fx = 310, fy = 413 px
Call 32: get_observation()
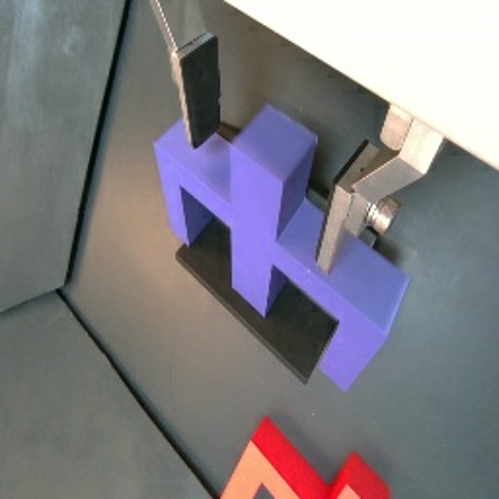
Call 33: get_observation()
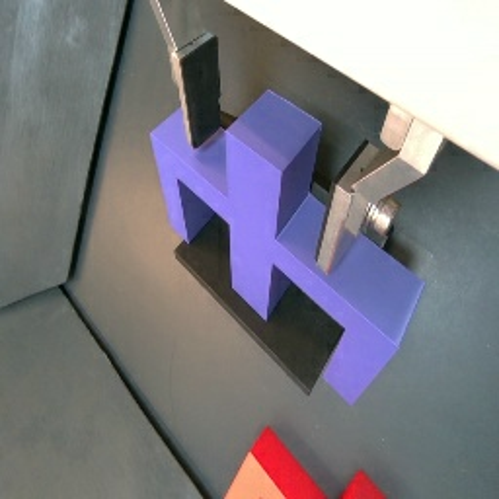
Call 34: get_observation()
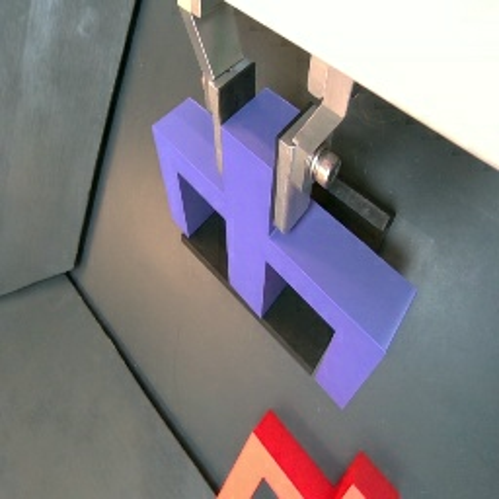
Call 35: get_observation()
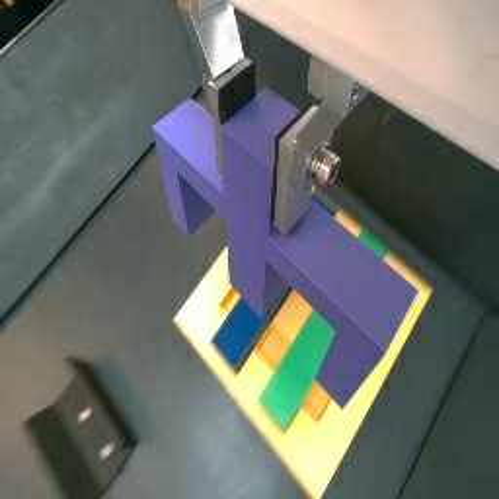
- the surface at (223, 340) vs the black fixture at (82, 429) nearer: The surface at (223, 340)
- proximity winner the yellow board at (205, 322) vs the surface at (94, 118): The yellow board at (205, 322)
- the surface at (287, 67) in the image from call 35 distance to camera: 45.2 cm
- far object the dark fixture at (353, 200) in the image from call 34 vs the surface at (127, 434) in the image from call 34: The surface at (127, 434) in the image from call 34
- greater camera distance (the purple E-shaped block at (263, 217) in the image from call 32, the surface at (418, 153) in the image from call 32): The purple E-shaped block at (263, 217) in the image from call 32
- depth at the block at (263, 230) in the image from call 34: 14.8 cm
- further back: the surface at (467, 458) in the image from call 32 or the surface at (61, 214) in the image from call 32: The surface at (61, 214) in the image from call 32
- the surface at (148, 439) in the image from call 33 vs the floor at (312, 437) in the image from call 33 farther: The surface at (148, 439) in the image from call 33
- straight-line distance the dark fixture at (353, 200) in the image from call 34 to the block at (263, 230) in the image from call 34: 5.0 cm
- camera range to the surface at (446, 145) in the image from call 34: 17.5 cm
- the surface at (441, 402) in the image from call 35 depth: 38.4 cm
